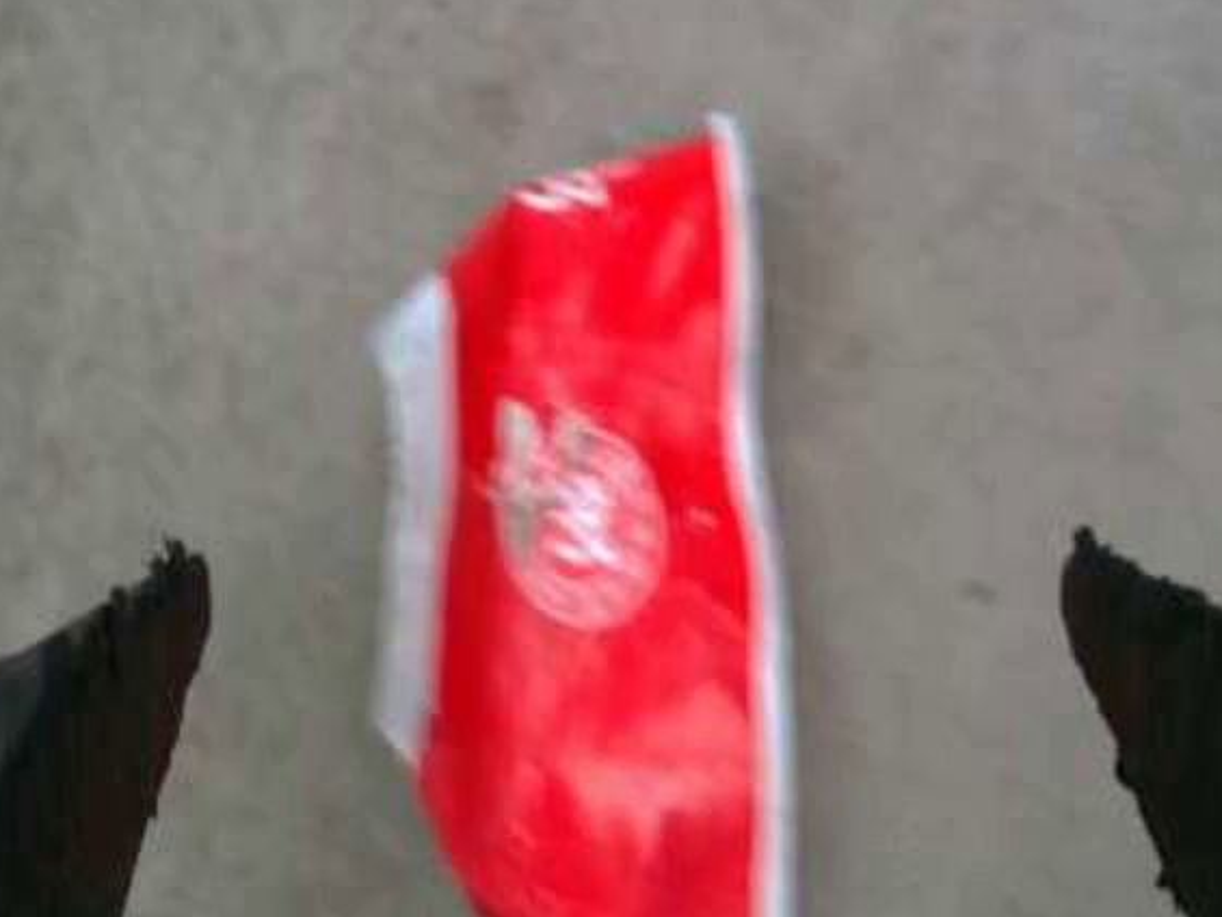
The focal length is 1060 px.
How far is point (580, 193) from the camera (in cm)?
26.4
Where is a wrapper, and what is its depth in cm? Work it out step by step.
Location: (600, 548)
Edge pixels: (385, 560), (778, 547)
Size in pixels = √((778 − 385)² + (560 − 547)²) = 393 px
Physical size ≈ 9.4 cm
Depth = focal length × physical size ÷ size in pixels = 1060 × 9.4 ÷ 393 = 25.4 cm
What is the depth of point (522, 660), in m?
0.247
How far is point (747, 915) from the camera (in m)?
0.237
